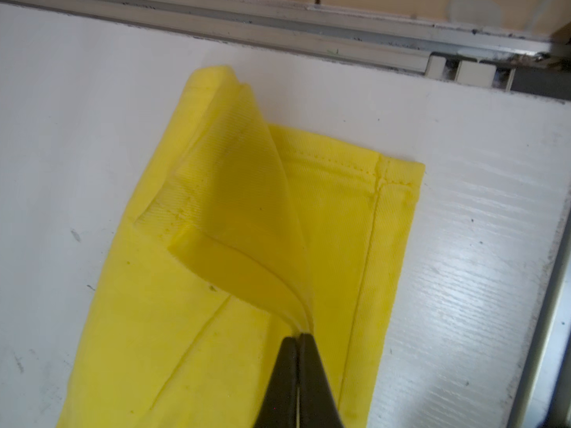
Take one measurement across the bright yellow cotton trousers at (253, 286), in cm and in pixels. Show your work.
Physical span ≈ 20.2 cm
Edges: (111, 245), (387, 325)
Apparent span = √((387 − 111)² + (325 − 245)²) = 287 px
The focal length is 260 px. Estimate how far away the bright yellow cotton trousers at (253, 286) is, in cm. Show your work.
Depth = focal length × physical span ÷ apparent span = 260 × 20.2 ÷ 287 = 18.3 cm
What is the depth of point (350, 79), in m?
0.177
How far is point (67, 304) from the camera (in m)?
0.217
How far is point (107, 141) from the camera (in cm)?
22.2
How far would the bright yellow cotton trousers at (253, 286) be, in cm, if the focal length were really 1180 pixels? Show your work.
Depth = focal length × physical span ÷ apparent span = 1180 × 20.2 ÷ 287 = 83.1 cm
